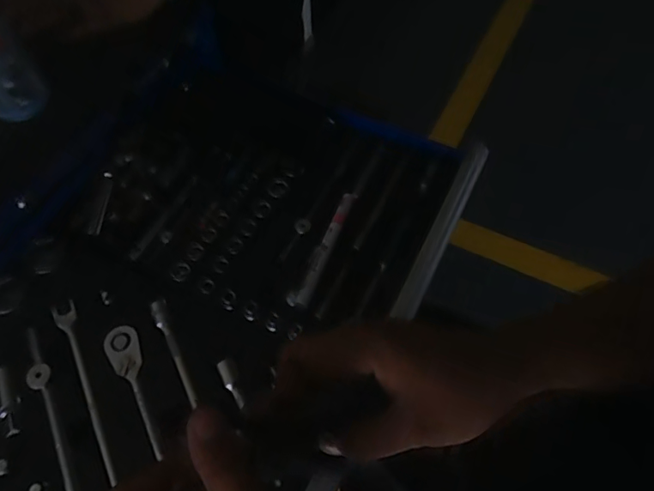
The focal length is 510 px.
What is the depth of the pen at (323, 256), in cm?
54.3
